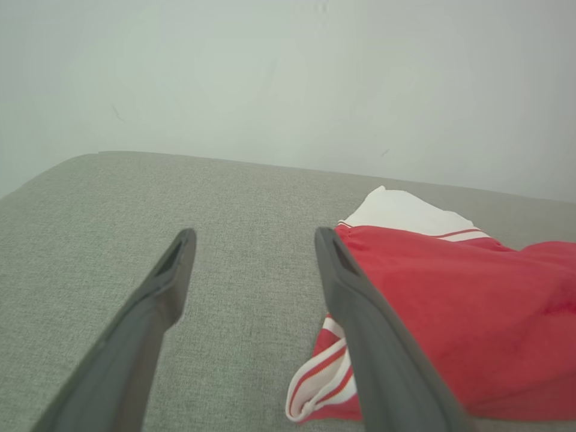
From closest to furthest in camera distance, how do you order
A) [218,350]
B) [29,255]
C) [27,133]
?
[218,350], [29,255], [27,133]

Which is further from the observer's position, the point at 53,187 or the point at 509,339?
the point at 53,187

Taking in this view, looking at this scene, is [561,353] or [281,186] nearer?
[561,353]

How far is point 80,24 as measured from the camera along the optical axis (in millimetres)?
515

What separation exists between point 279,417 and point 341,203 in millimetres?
262

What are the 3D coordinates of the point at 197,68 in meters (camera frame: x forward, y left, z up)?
(0.568, 0.178, 0.294)

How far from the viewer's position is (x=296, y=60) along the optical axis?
0.576 meters

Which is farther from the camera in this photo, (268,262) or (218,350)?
(268,262)

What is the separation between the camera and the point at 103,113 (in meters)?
0.591

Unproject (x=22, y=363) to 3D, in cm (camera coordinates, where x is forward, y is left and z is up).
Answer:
(16.0, 17.1, -9.6)

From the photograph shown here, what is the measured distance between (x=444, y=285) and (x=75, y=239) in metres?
0.318

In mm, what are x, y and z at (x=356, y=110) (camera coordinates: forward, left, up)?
(626, -140, 216)

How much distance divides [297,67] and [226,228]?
1.391ft

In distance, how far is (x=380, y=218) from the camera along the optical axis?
0.337 m

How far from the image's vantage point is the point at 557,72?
24.07 inches

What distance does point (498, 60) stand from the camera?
59.6 cm

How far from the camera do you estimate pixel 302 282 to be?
0.249m

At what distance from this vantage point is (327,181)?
1.452 feet

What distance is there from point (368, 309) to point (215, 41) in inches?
24.20

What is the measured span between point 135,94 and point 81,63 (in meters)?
0.120

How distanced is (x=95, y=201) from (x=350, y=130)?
0.511m

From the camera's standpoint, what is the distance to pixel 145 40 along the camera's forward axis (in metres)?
0.539

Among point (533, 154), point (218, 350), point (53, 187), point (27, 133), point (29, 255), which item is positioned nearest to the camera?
point (218, 350)
